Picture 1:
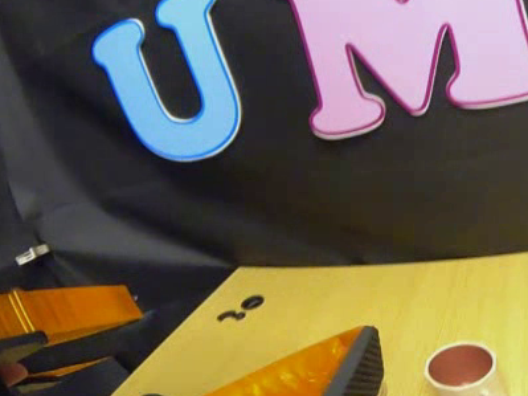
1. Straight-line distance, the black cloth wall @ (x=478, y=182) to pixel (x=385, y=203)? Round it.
0.17 meters
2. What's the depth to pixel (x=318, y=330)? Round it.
0.74 meters
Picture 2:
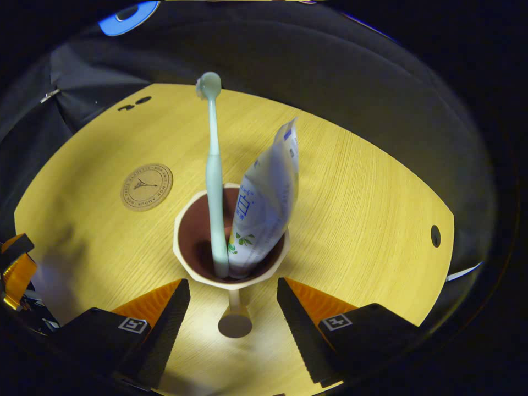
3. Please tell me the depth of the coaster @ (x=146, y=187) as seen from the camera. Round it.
0.22 meters
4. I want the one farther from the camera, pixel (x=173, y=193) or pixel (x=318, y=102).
Pixel (x=318, y=102)
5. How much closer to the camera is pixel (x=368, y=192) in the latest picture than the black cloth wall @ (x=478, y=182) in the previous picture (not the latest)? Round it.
0.32 meters
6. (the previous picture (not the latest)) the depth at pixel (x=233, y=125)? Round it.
0.72 meters
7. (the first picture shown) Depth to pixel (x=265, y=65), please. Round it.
0.64 meters
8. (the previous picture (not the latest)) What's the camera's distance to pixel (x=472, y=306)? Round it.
0.60 meters
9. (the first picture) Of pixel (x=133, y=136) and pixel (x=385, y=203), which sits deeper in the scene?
Pixel (x=133, y=136)
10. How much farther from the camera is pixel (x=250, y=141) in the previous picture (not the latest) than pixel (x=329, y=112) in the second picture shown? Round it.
0.40 meters
